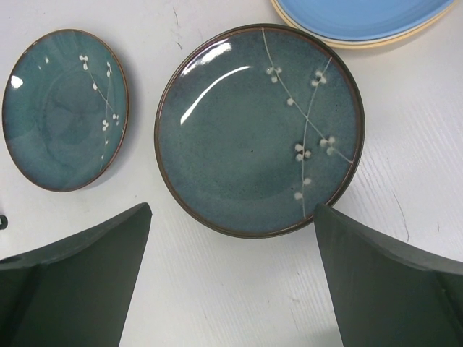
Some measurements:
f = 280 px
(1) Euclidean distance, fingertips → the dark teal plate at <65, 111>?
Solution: Around 35.3 centimeters.
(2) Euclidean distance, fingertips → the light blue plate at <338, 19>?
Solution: Around 24.4 centimeters.
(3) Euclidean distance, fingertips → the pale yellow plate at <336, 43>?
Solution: Around 21.9 centimeters.
